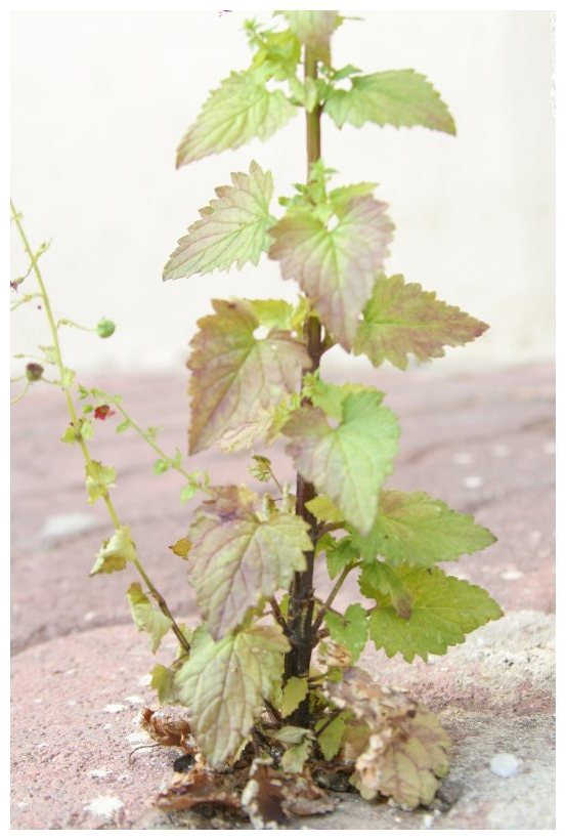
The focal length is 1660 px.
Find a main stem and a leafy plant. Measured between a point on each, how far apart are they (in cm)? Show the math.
Main stem: pixel (305, 488), depth ≈ 62.6 cm
Leafy plant: pixel (338, 454), depth ≈ 57.8 cm
Gap across the image ≈ 1.7 cm
Depth gap = 62.6 − 57.8 = 4.8 cm
Total distance = √(gap across the image² + depth gap²) = √(1.7² + 4.8²) = 5.1 cm
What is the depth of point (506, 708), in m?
0.704
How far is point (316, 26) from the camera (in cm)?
58.4
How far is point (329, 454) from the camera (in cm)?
57.9
